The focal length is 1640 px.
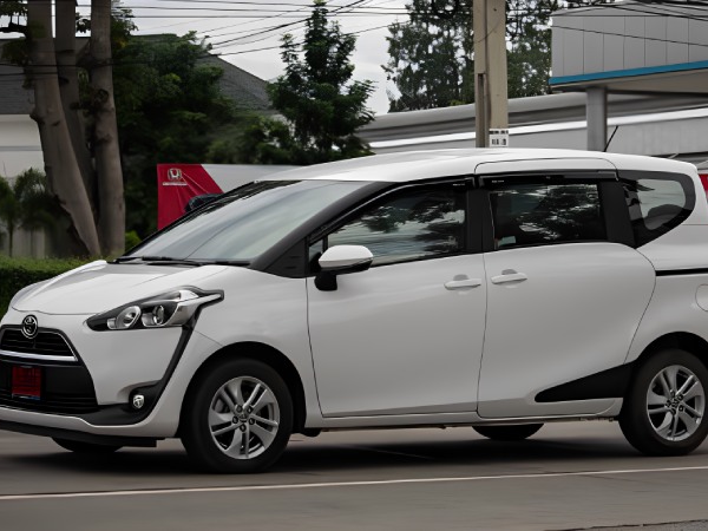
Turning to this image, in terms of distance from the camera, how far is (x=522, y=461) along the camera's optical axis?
10729 millimetres

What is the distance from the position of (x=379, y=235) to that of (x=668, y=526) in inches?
114

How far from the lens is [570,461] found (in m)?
10.8

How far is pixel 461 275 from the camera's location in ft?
33.3

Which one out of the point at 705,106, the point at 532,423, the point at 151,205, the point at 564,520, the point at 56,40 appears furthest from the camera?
the point at 705,106

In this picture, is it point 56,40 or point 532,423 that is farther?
point 56,40

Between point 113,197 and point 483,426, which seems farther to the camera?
point 113,197

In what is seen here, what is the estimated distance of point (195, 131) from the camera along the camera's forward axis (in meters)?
43.3

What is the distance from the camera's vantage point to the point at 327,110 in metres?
38.3

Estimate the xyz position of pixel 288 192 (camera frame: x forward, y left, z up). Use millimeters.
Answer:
(10412, 415, 460)

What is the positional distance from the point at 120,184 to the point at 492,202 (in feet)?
63.8

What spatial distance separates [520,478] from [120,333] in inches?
99.1

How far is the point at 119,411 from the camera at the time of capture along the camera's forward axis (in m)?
9.13

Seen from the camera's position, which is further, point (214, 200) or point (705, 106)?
point (705, 106)

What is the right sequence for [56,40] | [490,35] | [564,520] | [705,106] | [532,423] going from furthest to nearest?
[705,106] → [56,40] → [490,35] → [532,423] → [564,520]

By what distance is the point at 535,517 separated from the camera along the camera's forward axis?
8130mm

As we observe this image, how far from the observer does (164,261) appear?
1004cm

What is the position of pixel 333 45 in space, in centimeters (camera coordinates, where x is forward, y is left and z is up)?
(3842, 48, 515)

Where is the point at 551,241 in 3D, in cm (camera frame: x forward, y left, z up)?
(1064, -128, 16)

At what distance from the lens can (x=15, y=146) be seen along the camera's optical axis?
5145 centimetres

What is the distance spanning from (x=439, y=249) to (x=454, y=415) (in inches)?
40.8

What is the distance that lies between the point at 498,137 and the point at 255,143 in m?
20.8

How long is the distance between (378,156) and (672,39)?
33.5m
